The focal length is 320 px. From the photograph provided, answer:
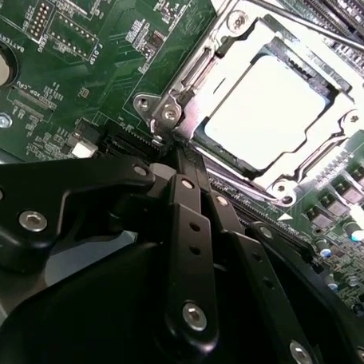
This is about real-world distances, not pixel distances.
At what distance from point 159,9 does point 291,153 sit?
9.0 centimetres

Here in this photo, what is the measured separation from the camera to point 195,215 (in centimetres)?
10.0

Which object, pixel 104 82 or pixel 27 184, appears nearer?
pixel 27 184

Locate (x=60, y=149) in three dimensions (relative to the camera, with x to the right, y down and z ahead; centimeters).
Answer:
(-6.3, -1.7, 16.1)

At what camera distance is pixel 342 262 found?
0.681 ft

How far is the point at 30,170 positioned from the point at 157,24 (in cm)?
8.4

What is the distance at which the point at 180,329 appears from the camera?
6.2 centimetres

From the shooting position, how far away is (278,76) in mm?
136

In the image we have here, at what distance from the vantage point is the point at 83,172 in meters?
0.097

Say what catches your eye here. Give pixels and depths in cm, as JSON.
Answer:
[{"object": "cpu", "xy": [270, 104], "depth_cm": 14.3}, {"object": "motherboard socket", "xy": [354, 124], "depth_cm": 15.1}]

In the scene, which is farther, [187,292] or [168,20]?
[168,20]

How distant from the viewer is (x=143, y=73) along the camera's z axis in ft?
0.467

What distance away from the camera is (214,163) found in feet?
0.535

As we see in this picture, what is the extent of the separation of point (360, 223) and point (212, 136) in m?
0.107

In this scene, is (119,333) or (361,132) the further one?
(361,132)

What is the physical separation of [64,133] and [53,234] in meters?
0.096

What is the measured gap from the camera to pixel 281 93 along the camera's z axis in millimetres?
140

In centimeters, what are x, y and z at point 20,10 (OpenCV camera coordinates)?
(-6.8, -7.2, 12.7)
